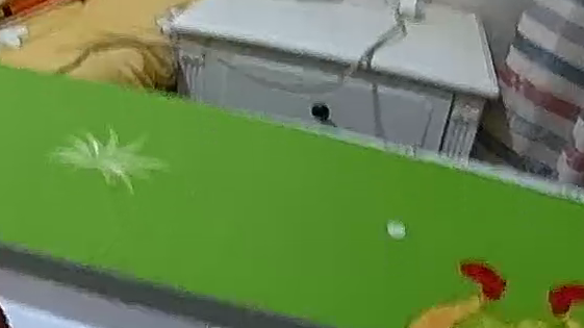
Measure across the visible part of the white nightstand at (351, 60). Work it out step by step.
Physical span ≈ 53.0 cm
Edge pixels: (170, 22), (497, 92)
Span in pixels = √((497 − 170)² + (92 − 22)²) = 334 px
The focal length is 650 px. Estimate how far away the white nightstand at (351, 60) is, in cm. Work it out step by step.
Distance = focal length × physical span / span in pixels = 650 × 53.0 / 334 = 103.1 cm
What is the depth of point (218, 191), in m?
0.348
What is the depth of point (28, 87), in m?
0.424
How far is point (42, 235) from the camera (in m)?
0.300
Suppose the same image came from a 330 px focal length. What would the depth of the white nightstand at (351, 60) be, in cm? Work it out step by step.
Distance = focal length × physical span / span in pixels = 330 × 53.0 / 334 = 52.4 cm
